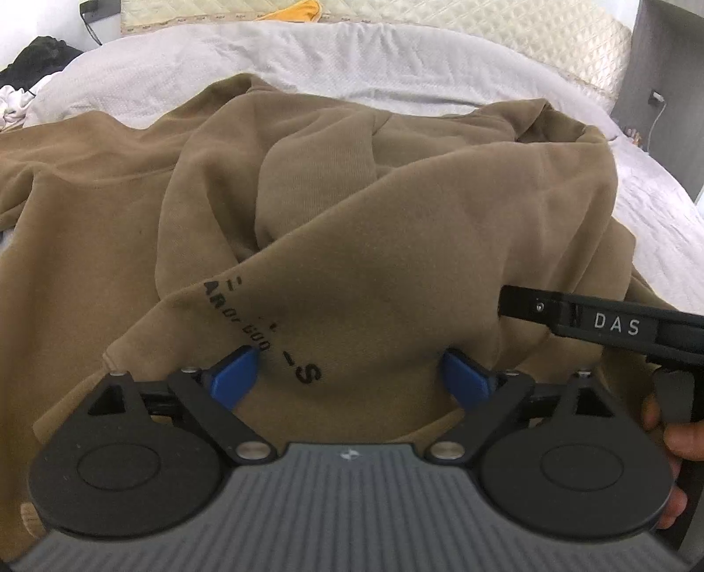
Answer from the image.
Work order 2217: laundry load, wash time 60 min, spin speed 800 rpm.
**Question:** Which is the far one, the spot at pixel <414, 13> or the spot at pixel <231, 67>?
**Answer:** The spot at pixel <414, 13>

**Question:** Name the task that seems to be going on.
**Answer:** Handling or folding a garment

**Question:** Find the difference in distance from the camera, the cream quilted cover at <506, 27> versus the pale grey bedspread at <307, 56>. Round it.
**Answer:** 11 in

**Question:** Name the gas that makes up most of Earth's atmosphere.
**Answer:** Nitrogen

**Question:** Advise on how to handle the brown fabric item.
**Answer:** Grip it gently by an edge and lift it slowly so that it doesn't bunch up or snag.

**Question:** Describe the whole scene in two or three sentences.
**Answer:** A brown garment with dark printed lettering is spread and bunched up on a bed with a pale grey cover, with a cream quilted panel behind it. A dark gripper with two blue-tipped jaws is in the foreground, and a hand at the right holds a black device marked DAS. Some black and white fabric lies at the far left.

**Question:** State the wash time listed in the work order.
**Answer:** The wash time listed is 60 min.

